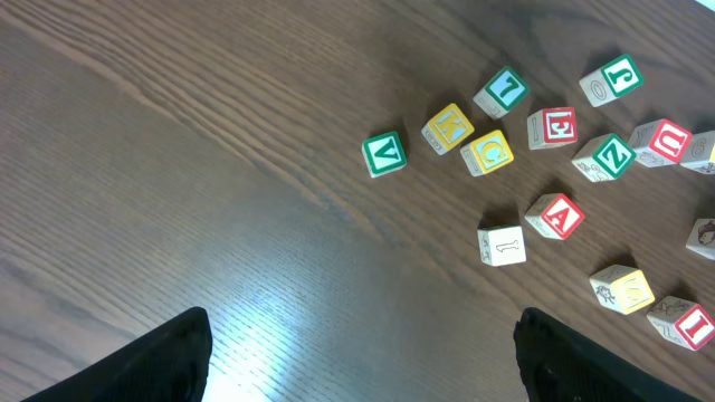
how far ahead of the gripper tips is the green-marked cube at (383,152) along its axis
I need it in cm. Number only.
22.0
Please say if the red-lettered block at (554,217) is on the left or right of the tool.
right
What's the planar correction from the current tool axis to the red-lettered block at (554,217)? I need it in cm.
right 16.5, down 7.4
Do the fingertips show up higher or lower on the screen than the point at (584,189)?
lower
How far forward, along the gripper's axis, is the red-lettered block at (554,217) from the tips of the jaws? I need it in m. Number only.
0.199
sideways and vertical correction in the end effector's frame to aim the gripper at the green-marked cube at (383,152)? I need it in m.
right 0.020, down 0.025
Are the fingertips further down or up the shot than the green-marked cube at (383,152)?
down
